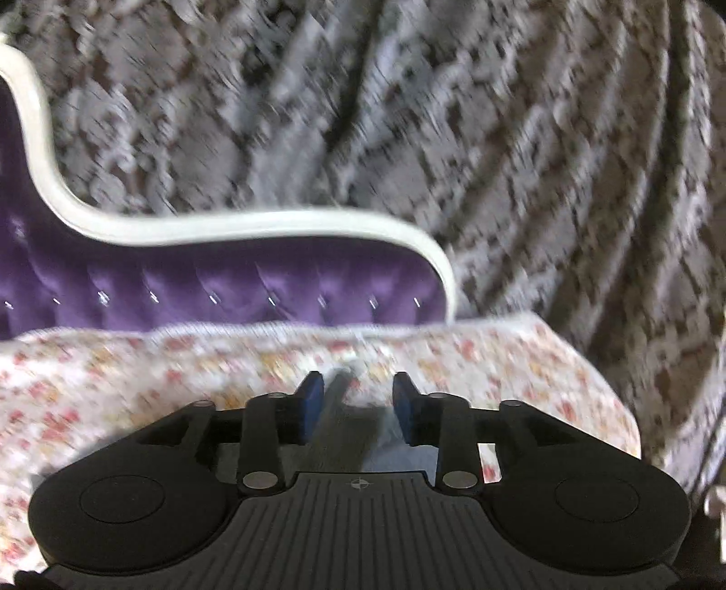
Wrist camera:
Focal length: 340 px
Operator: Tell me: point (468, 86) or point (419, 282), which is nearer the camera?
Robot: Point (468, 86).
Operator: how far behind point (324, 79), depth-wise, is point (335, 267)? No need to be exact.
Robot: Roughly 13 cm.
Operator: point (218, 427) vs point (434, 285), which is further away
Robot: Point (434, 285).
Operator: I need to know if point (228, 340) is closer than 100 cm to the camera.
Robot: Yes.
